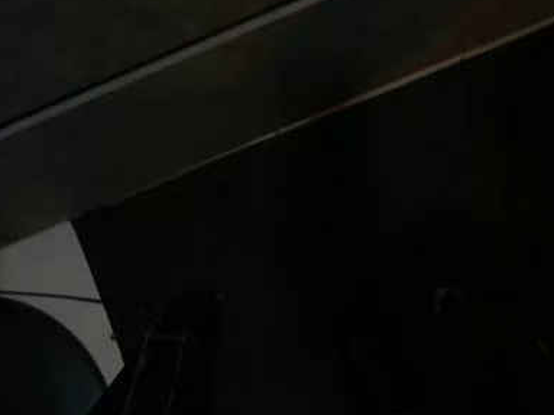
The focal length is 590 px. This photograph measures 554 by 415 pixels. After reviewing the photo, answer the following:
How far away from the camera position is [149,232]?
0.650m

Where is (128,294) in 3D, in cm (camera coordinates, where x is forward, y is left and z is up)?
(64.5, 16.3, -9.5)

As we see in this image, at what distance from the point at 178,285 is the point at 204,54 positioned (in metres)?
0.340

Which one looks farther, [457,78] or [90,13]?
[457,78]

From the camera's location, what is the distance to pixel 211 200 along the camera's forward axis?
645 mm

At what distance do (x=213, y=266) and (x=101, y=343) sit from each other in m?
0.150

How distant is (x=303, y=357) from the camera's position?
2.034 ft

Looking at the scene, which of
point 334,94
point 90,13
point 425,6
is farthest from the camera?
point 334,94

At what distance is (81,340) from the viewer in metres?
0.649

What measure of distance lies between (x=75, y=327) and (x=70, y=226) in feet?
0.369

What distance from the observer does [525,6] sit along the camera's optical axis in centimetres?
54.4

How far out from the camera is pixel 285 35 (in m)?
0.378

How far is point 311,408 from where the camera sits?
2.013ft

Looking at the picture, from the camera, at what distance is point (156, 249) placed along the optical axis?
0.647m

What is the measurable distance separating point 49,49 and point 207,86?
5.07 inches

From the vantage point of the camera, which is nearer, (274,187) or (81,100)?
(81,100)

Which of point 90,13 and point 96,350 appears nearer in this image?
point 90,13

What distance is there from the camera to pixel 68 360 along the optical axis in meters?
0.642

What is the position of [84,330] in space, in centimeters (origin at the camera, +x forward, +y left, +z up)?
(65.0, 21.2, -13.6)

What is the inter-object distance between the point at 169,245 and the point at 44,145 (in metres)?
0.269

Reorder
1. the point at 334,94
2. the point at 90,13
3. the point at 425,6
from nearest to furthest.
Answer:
the point at 90,13, the point at 425,6, the point at 334,94

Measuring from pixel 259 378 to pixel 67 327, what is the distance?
22.1 centimetres

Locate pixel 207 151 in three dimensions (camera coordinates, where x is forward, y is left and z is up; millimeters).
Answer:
(599, 69, 56)
